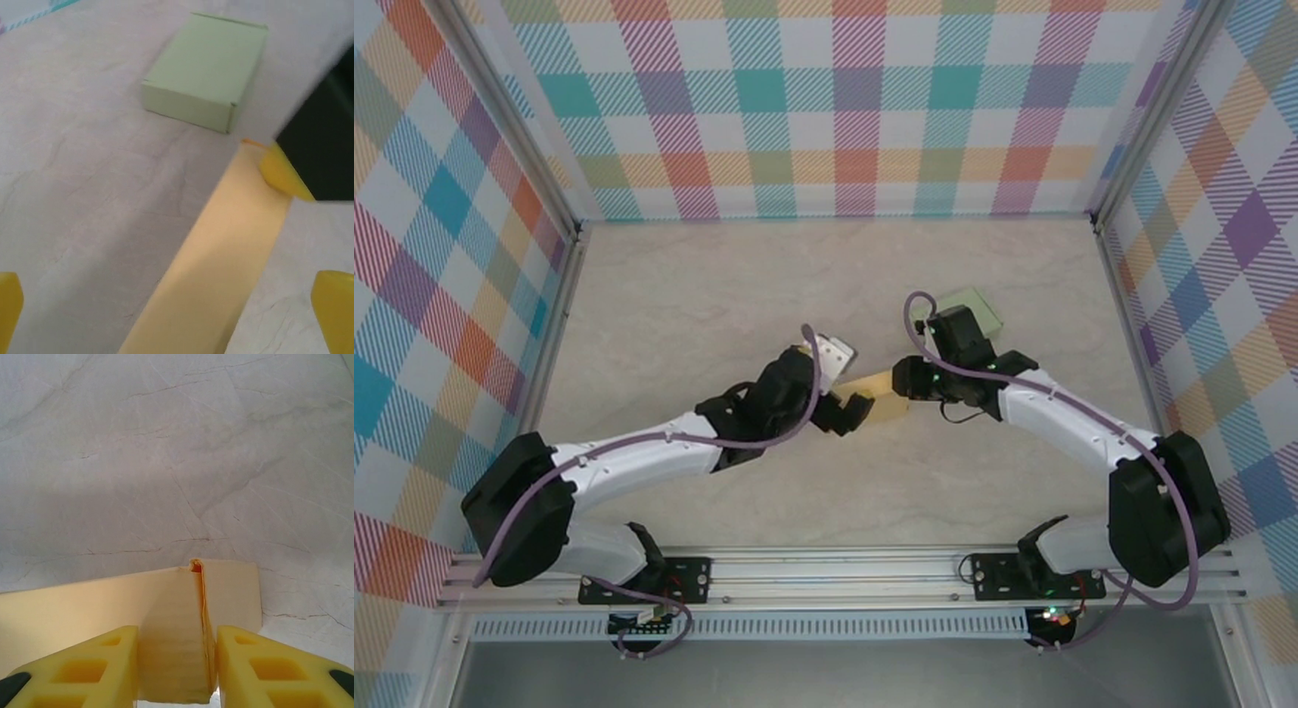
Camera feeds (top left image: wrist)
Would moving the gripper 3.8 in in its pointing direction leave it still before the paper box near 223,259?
Nope
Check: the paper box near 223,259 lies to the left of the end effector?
Nope
